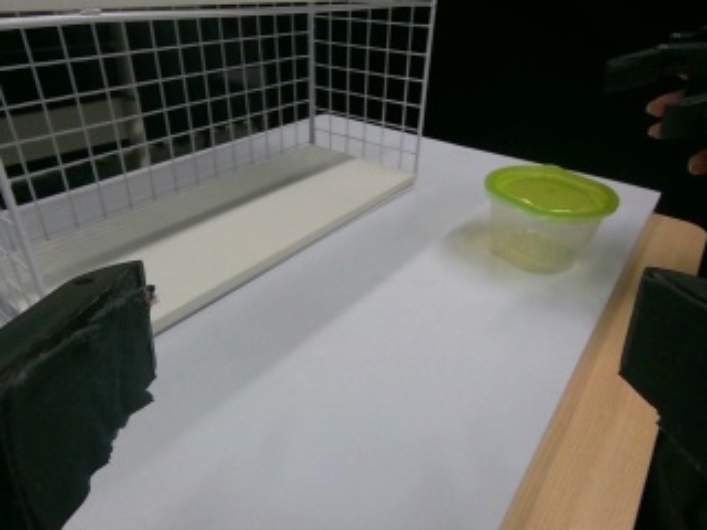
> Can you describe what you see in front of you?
A white tabletop with a pale wooden edge holds a white wire-mesh rack on the left and a clear lidded container on the right. Your dark gripper jaws show at both sides of the view, and another dark gripper with some human fingers near it is at the upper right. The background is mostly dark.
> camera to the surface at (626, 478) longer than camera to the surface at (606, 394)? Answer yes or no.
No
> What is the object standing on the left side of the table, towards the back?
A white wire-mesh rack
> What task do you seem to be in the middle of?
Possibly moving a container near a shelf
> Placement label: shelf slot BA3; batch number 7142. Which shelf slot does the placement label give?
The label gives shelf slot BA3.
